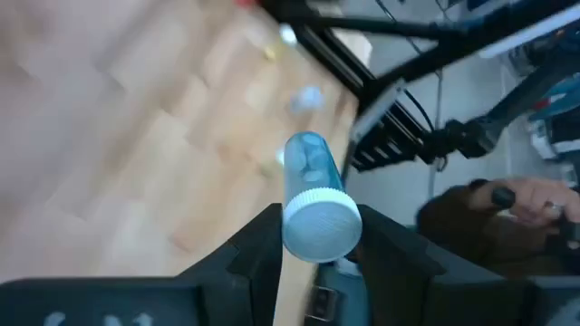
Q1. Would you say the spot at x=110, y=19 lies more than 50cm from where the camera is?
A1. no

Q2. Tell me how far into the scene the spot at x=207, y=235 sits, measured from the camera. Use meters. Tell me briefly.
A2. From the lens, the spot at x=207, y=235 is about 0.375m away.

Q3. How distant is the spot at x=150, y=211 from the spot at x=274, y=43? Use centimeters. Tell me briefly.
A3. The distance of the spot at x=274, y=43 from the spot at x=150, y=211 is about 34.1cm.

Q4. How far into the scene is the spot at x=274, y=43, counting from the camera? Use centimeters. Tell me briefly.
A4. Seen from the camera, the spot at x=274, y=43 lies at a depth of 50.9cm.

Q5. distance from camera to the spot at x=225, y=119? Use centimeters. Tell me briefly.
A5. From the lens, the spot at x=225, y=119 is about 42.7cm away.

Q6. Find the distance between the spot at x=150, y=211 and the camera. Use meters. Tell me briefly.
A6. The estimated depth of the spot at x=150, y=211 from the camera is 0.340m.

